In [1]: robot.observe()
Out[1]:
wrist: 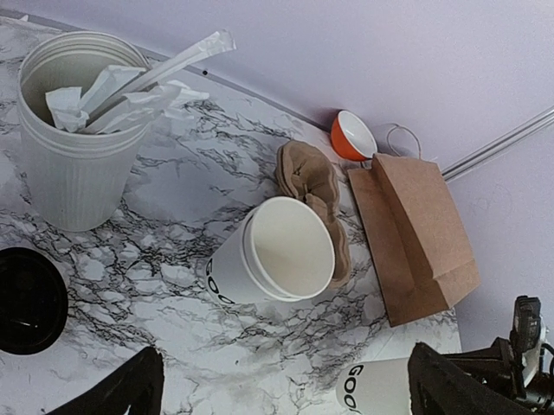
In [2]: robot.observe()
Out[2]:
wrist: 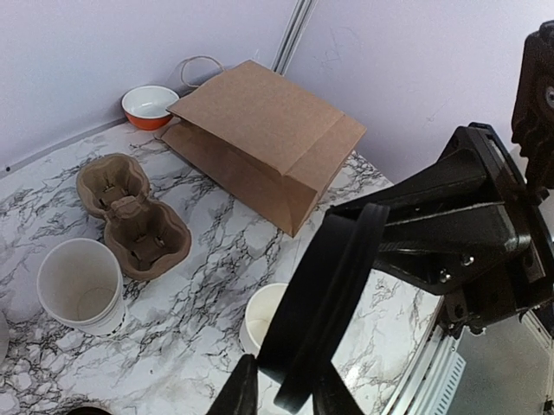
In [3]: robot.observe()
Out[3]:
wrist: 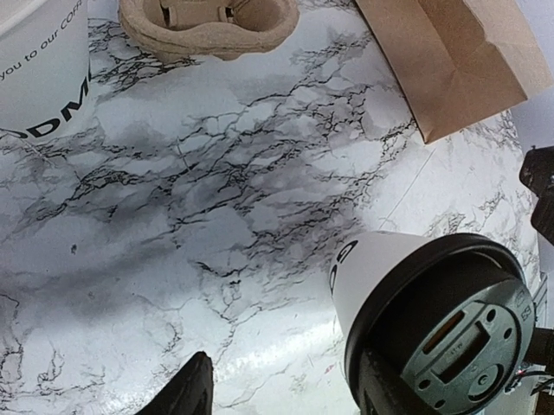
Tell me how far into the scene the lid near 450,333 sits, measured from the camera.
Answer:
3.1 inches
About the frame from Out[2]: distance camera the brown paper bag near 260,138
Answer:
17.9 inches
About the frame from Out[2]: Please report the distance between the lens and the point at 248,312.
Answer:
11.2 inches
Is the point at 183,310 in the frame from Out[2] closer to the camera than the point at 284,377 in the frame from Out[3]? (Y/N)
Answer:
N
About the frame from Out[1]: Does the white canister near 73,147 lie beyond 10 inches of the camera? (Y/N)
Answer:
N
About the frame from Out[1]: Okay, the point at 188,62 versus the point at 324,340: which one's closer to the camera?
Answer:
The point at 188,62
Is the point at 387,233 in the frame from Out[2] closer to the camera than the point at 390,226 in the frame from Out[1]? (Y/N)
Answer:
Y
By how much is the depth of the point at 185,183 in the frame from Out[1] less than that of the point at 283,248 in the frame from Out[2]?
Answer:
5.2 inches
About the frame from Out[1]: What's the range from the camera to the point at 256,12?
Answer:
15.0 inches
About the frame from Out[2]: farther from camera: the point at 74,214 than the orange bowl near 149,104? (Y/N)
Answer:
N
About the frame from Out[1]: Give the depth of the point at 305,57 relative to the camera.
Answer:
18.5 inches
